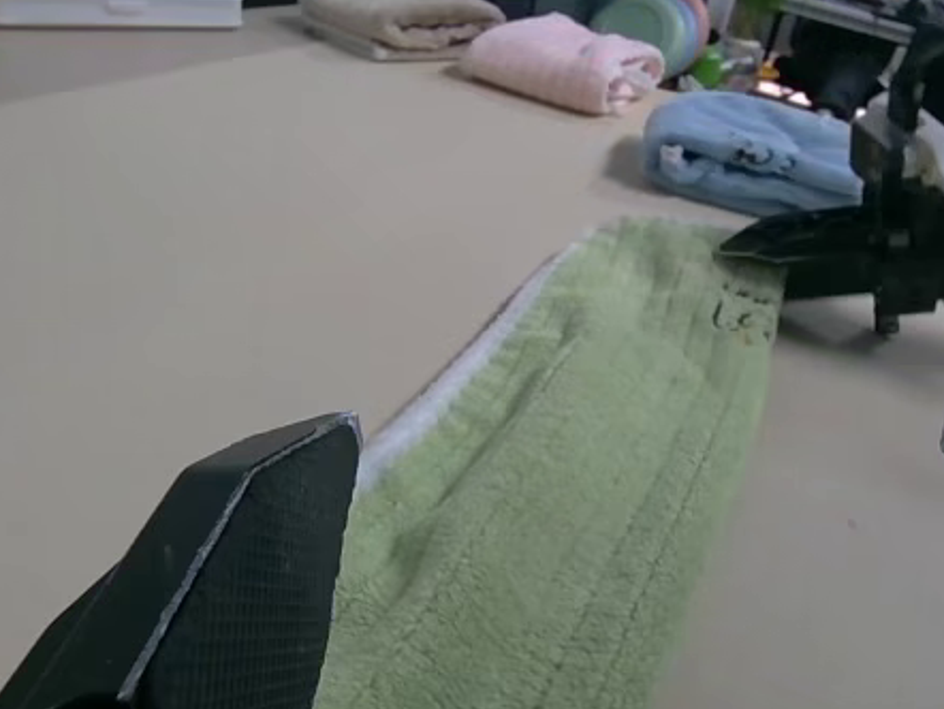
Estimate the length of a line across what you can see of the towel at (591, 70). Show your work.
True span ~ 15.3 cm
Endpoints: (484, 35), (652, 91)
Span in the image = sqrt((652 - 484)**2 + (91 - 35)**2) = 177 px
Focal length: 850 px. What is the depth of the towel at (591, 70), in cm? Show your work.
Depth = focal length * true span / span in the image = 850 * 15.3 / 177 = 73.5 cm
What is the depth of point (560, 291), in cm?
37.3
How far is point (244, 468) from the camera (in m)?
0.07
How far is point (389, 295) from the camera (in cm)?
34.7
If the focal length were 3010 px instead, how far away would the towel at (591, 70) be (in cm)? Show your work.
Depth = focal length * true span / span in the image = 3010 * 15.3 / 177 = 260.2 cm
